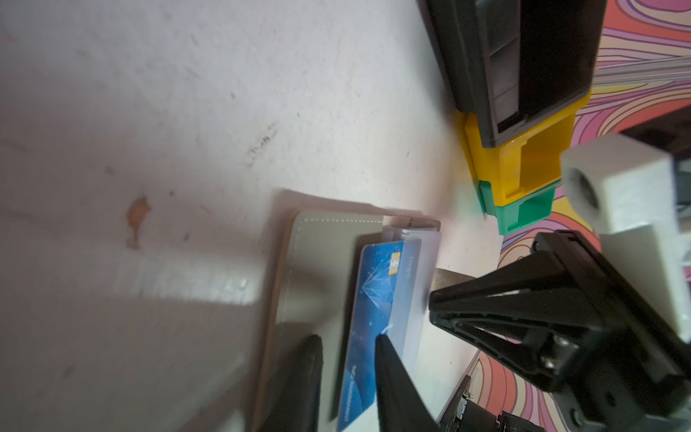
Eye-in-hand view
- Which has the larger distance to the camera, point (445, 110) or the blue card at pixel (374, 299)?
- Point (445, 110)
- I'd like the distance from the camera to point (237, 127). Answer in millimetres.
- 63 millimetres
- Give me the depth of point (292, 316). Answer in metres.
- 0.092 metres
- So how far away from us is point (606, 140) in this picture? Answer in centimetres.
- 10.8 centimetres
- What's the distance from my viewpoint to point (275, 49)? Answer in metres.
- 0.066 metres
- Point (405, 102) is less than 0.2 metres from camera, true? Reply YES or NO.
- YES
